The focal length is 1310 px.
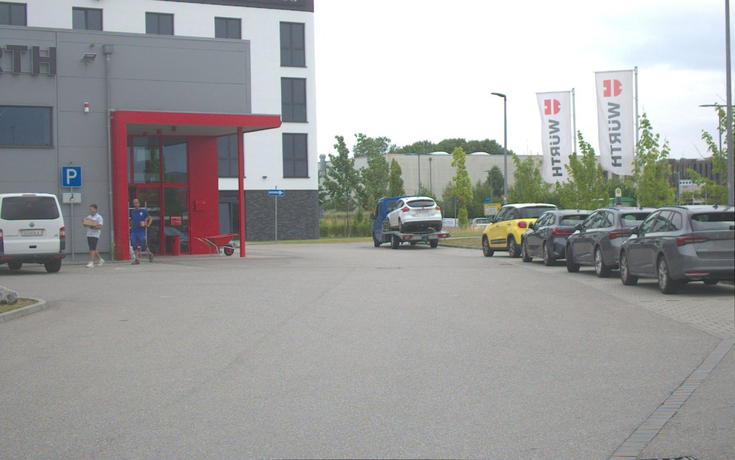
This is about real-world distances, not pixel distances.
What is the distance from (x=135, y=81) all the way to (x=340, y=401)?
98.3ft

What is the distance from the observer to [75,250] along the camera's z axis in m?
32.1

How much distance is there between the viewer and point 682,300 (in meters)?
20.6

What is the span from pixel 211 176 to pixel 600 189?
16.3m

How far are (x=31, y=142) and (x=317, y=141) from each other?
129 ft

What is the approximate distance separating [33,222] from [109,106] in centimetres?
770

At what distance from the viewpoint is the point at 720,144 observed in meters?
37.6

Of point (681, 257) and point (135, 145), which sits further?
point (135, 145)

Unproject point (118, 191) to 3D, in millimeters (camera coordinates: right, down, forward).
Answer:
(-7245, -987, 38599)

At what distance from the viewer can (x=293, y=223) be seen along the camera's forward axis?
2961 inches

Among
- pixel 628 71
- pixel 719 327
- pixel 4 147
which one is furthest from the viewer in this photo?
pixel 628 71

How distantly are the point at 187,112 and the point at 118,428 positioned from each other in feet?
101

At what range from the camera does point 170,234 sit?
4376cm

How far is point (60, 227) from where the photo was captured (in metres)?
32.0

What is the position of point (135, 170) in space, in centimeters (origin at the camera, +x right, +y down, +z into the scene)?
(-671, -160, 3831)

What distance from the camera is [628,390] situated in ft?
35.5

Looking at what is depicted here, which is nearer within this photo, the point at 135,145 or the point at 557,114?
the point at 135,145

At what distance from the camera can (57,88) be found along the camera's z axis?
124 feet

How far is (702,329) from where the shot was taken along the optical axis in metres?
15.7

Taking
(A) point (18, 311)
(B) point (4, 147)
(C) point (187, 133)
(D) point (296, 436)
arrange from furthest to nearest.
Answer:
(C) point (187, 133) > (B) point (4, 147) > (A) point (18, 311) > (D) point (296, 436)

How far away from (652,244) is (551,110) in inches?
1324

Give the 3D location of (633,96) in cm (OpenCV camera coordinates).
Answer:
(1010, -481, 4929)

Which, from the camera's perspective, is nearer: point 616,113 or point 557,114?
point 616,113
